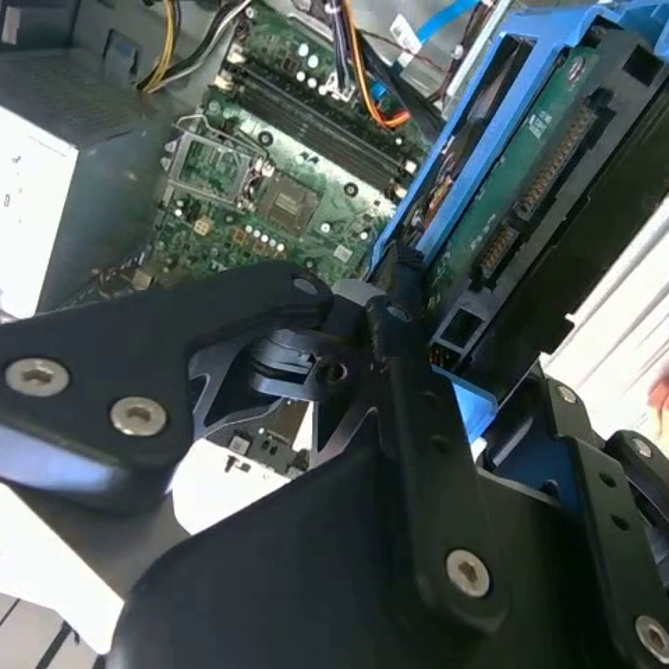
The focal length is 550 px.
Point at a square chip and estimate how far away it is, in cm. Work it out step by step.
Location: (286, 201)
Endpoints: (262, 189), (309, 216)
Size in the image = sqrt((309 - 262)**2 + (216 - 189)**2) = 54 px
True size ~ 4.3 cm
Depth = focal length * true size / size in the image = 550 * 4.3 / 54 = 43.8 cm
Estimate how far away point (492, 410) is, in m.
0.13
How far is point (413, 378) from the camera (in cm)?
9.7
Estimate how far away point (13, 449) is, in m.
0.06
